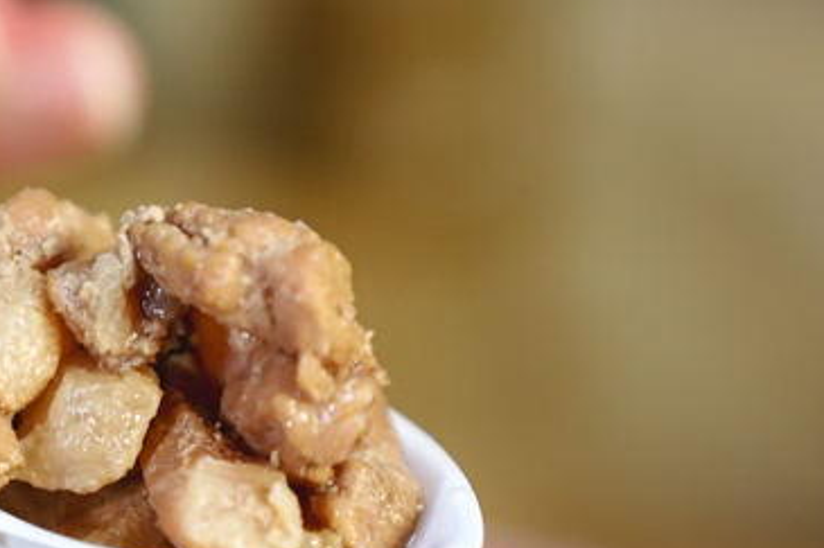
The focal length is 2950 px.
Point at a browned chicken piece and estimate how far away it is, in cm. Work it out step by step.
Position in the image: (253, 276)
Edge pixels: (127, 217), (362, 332)
Span in the image = sqrt((362 - 127)^2 + (332 - 217)^2) = 262 px
True span ≈ 1.8 cm
Distance = focal length * true span / span in the image = 2950 * 1.8 / 262 = 20.3 cm
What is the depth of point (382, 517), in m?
0.209
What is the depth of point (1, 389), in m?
0.207
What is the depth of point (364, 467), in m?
0.208
